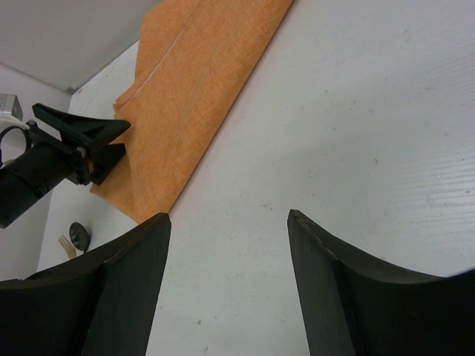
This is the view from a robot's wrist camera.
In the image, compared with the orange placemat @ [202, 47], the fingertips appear lower.
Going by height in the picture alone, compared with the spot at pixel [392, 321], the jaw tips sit higher.
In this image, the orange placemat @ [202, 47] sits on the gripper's left.
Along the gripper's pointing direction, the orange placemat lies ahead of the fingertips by 32.0 centimeters.
